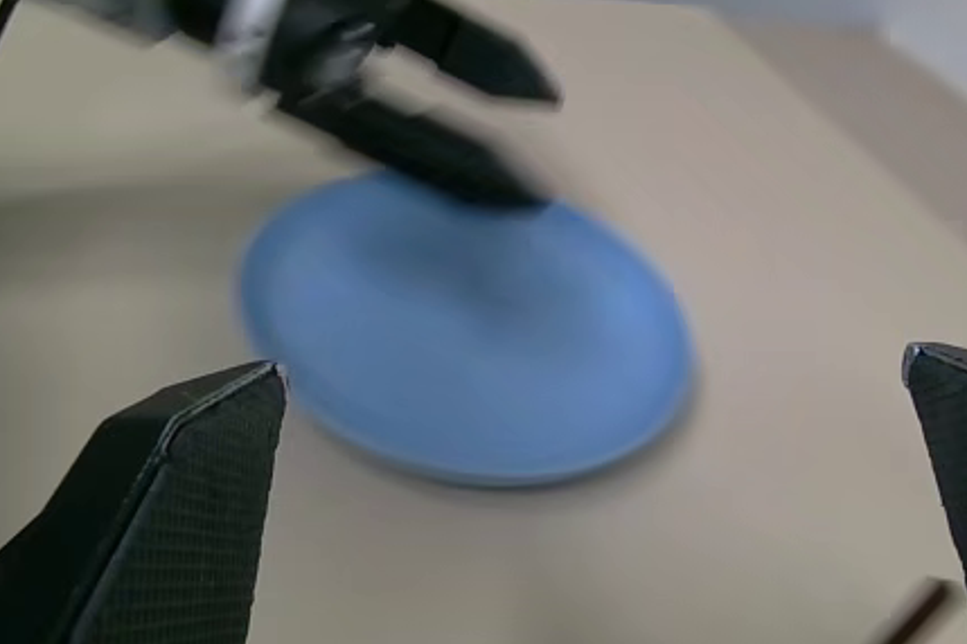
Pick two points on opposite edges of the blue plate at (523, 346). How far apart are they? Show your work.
True size ≈ 18.6 cm
Edges: (242, 299), (691, 375)
Size in pixels = √((691 - 242)² + (375 - 299)²) = 455 px
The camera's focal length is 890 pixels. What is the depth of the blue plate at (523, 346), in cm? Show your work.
Distance = focal length · true size / size in pixels = 890 · 18.6 / 455 = 36.4 cm
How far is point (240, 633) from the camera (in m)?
0.086
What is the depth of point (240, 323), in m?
0.361
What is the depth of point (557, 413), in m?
0.356
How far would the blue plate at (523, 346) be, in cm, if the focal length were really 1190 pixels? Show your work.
Distance = focal length · true size / size in pixels = 1190 · 18.6 / 455 = 48.6 cm
